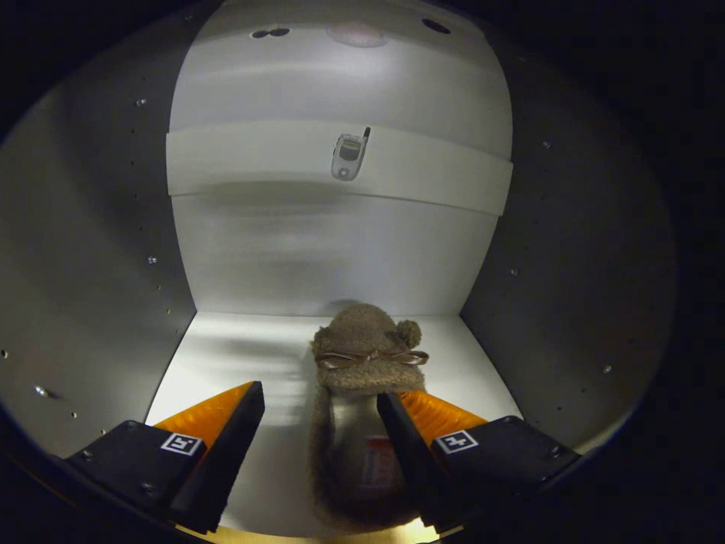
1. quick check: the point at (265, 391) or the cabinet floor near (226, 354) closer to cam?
The point at (265, 391).
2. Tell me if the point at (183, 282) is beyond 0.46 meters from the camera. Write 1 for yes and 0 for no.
0
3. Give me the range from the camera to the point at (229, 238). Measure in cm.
20.6 centimeters from the camera.
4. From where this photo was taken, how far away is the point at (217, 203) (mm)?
About 186 millimeters.
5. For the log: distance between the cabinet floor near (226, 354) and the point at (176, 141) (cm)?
They're about 23.0 centimeters apart.
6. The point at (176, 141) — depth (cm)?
I'd say 14.3 centimeters.
